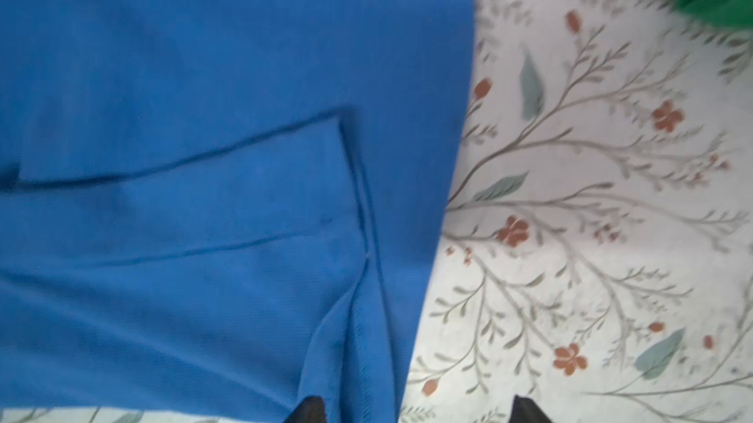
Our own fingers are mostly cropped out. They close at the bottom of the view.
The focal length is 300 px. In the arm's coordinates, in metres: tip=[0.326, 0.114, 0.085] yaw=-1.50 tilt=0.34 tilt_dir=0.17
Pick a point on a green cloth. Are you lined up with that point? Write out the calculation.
Green cloth: at (727, 7)
Spot straight below the gripper: (419, 321)
Gap right in the image ~ 0.125 m
Gap up in the image ~ 0.136 m
Image right, in the arm's axes = (cos(yaw), sin(yaw)) = (cos(-1.50), sin(-1.50)) = (0.071, -0.997)
Image up, in the arm's axes = (-sin(yaw), cos(yaw)) = (0.997, 0.071)
Move = gap right * image right + gap up * image up = 0.125 * (0.071, -0.997) + 0.136 * (0.997, 0.071) = (0.144, -0.115) m
Target = tip + move = (0.326, 0.114) + (0.144, -0.115) = (0.470, -0.001) m
Length of the move = sqrt(0.144**2 + (-0.115)**2) = 0.184 m
Lined up (within 0.02 m)? 0.184 >= 0.02, so no
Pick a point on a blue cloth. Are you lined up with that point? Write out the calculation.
Blue cloth: at (224, 126)
Spot straight below the gripper: (419, 321)
Gap right in the image ~ -0.095 m
Gap up in the image ~ 0.095 m
Image right, in the arm's axes = (cos(yaw), sin(yaw)) = (cos(-1.50), sin(-1.50)) = (0.071, -0.997)
Image up, in the arm's axes = (-sin(yaw), cos(yaw)) = (0.997, 0.071)
Move = gap right * image right + gap up * image up = -0.095 * (0.071, -0.997) + 0.095 * (0.997, 0.071) = (0.088, 0.101) m
Target = tip + move = (0.326, 0.114) + (0.088, 0.101) = (0.414, 0.215) m
Length of the move = sqrt(0.088**2 + 0.101**2) = 0.134 m
Lined up (within 0.02 m)? 0.134 >= 0.02, so no
